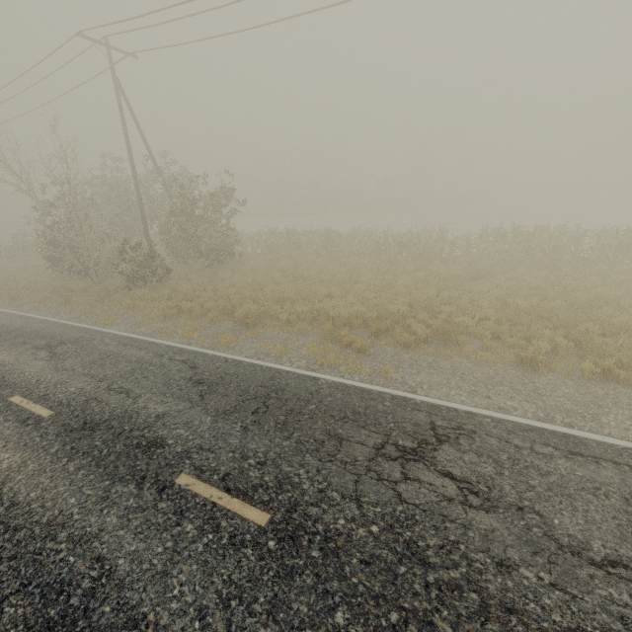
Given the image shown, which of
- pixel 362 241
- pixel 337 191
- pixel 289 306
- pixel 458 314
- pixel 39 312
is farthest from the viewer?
pixel 337 191

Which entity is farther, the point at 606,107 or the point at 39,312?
the point at 606,107

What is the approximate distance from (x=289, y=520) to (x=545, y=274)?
46.2 feet

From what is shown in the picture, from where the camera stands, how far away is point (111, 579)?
3.83 meters

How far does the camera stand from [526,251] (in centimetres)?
1556

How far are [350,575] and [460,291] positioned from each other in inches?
440

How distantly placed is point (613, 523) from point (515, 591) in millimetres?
1729

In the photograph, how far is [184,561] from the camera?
12.9 ft

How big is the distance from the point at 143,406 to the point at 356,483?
498 cm

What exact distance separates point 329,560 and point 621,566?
3.27 meters

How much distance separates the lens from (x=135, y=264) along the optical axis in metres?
16.2

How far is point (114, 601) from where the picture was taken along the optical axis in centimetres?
362

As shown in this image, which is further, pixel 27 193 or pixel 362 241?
pixel 362 241

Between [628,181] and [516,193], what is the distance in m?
18.1

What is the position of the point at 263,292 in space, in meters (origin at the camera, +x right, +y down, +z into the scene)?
(-2.40, -1.05, 14.35)

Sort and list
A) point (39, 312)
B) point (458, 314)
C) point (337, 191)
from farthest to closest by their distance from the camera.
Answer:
point (337, 191) → point (39, 312) → point (458, 314)

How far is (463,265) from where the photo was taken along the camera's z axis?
1548 cm

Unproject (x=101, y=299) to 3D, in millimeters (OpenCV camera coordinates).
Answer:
(-10886, -826, 16016)

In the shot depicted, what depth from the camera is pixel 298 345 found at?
9719 millimetres

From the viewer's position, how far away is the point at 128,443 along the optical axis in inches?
233

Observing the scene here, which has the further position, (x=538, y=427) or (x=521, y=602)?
(x=538, y=427)

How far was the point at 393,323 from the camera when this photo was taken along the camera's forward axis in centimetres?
1010
